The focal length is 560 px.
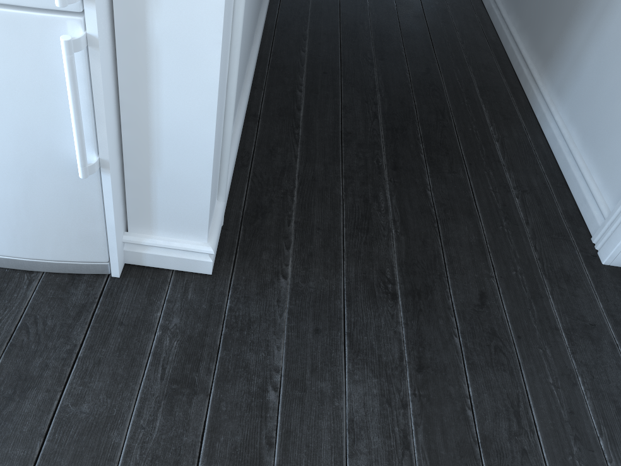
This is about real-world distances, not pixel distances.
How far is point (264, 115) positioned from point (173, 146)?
0.95 m

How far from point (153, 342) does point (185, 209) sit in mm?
360

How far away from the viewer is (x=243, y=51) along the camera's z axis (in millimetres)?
1869

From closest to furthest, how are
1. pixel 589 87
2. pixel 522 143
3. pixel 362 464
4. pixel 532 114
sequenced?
pixel 362 464
pixel 589 87
pixel 522 143
pixel 532 114

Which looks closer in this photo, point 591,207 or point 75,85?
point 75,85

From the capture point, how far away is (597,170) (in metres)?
2.12

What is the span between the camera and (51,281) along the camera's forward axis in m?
1.58

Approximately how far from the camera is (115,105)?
1.27m

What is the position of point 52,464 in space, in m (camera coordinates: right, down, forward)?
(-0.56, 0.50, 1.29)

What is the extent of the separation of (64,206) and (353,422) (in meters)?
0.90

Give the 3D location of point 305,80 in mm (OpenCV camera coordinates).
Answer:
(-22, -696, 2482)

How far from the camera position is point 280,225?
1865 millimetres

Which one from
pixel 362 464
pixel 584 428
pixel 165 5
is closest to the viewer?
pixel 165 5

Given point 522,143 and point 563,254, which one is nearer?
point 563,254

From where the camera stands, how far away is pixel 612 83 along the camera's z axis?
6.80 ft

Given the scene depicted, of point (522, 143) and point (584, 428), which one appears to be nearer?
point (584, 428)

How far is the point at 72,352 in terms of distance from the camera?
146 centimetres

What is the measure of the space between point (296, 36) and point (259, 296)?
1.60 metres

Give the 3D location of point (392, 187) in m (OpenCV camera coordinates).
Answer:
(0.31, -0.17, 2.09)

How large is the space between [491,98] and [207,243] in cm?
171

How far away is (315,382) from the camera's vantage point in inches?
59.8

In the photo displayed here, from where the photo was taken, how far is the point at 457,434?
149cm

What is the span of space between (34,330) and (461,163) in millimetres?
1629
